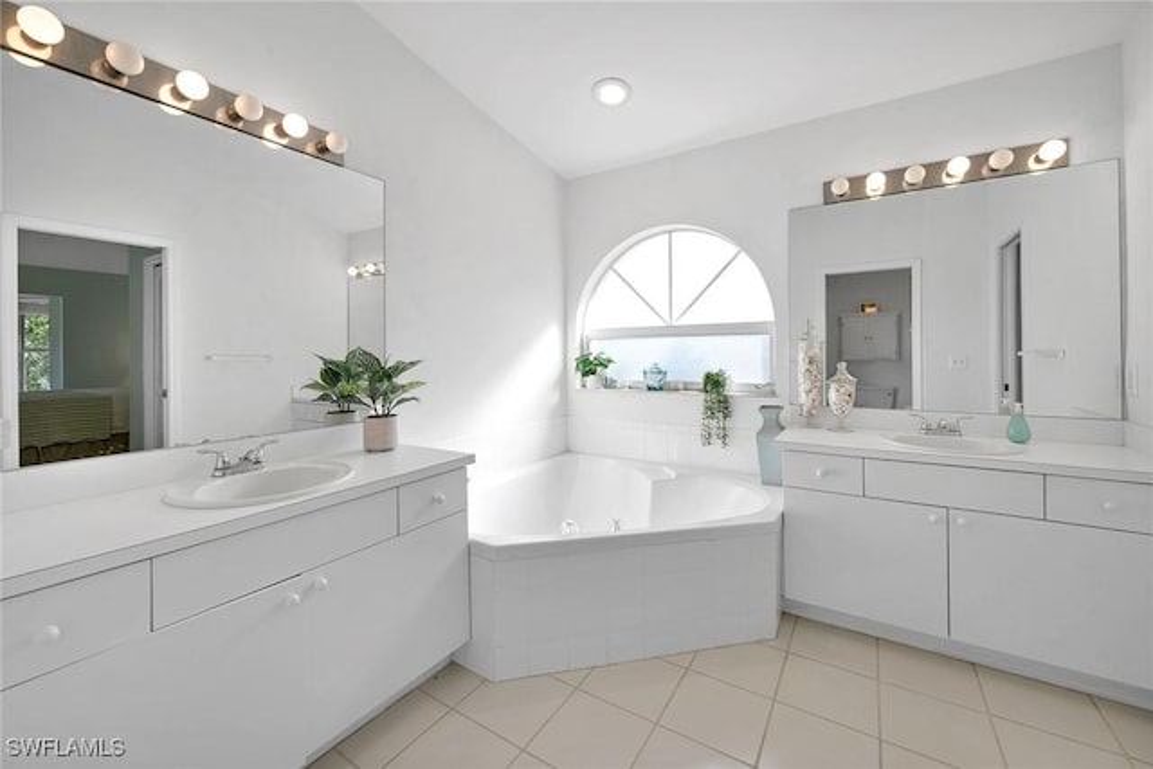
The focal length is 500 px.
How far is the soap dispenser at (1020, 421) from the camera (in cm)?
209.2
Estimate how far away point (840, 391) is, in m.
2.468
